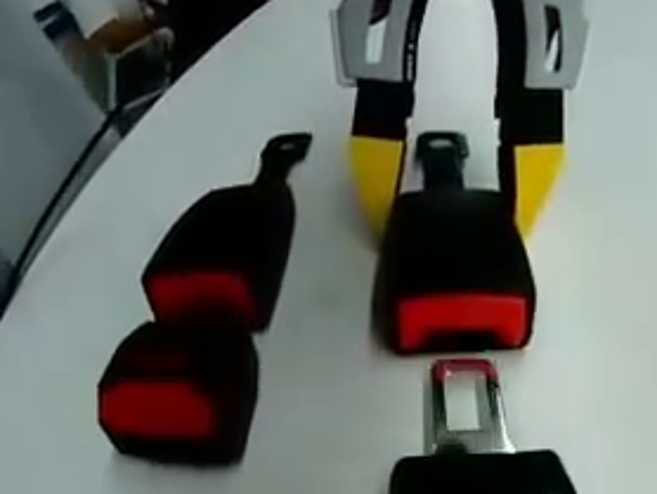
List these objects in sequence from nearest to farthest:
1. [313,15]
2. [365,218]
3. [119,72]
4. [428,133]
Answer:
1. [365,218]
2. [428,133]
3. [313,15]
4. [119,72]

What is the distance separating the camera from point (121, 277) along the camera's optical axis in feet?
0.798

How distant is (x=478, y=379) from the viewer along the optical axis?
15.6 centimetres

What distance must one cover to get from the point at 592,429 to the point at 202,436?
12.6 cm

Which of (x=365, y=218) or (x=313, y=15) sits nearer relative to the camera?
(x=365, y=218)

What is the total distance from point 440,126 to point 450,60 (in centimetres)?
13.0

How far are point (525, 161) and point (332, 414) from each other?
0.407ft

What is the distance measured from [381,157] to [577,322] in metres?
0.101

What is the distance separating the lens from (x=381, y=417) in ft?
0.519

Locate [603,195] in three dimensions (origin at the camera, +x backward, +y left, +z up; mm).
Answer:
(-232, -140, 31)

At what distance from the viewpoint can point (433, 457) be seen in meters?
0.118

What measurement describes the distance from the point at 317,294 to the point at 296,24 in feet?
1.474

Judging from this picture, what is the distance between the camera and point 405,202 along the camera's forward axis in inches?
7.94

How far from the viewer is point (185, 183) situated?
302mm

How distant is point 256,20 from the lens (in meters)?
0.611

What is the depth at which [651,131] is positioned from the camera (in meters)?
0.282

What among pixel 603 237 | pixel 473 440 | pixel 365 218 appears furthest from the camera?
pixel 365 218

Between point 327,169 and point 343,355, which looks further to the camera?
point 327,169

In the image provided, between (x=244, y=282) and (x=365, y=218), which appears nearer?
(x=244, y=282)

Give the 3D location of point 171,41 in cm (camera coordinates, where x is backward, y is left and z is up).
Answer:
(-138.2, 50.5, 62.0)

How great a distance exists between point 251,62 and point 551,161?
35.5cm

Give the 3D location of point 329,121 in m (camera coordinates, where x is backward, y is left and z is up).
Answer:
(-0.330, 0.002, 0.084)

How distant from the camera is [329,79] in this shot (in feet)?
1.289
